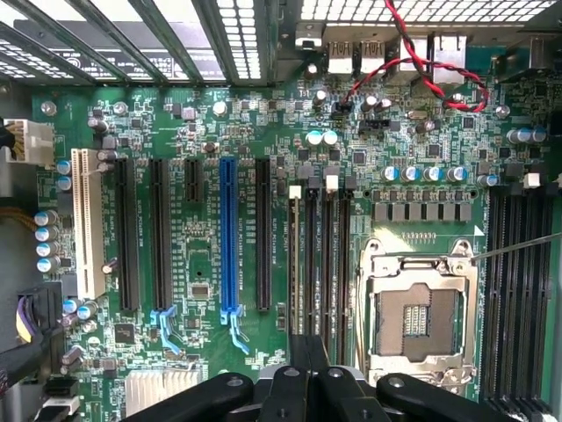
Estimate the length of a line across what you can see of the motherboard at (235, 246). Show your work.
Real span ≈ 30.9 cm
Edge pixels: (39, 256), (551, 231)
Apparent span = √((551 − 39)² + (256 − 231)²) = 513 px
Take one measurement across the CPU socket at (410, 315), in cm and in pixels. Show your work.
Real span ≈ 7.2 cm
Edge pixels: (365, 315), (475, 317)
Apparent span = √((475 − 365)² + (317 − 315)²) = 110 px
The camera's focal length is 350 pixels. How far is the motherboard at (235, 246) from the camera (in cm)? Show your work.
Depth = focal length × real span ÷ apparent span = 350 × 30.9 ÷ 513 = 21.1 cm
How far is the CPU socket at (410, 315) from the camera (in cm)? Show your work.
Depth = focal length × real span ÷ apparent span = 350 × 7.2 ÷ 110 = 22.9 cm
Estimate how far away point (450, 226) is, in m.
0.215
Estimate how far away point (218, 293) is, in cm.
21.5
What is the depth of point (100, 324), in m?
0.215
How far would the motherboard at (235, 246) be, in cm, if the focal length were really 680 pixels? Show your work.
Depth = focal length × real span ÷ apparent span = 680 × 30.9 ÷ 513 = 41.0 cm
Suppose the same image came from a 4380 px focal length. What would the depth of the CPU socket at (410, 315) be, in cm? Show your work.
Depth = focal length × real span ÷ apparent span = 4380 × 7.2 ÷ 110 = 286.7 cm
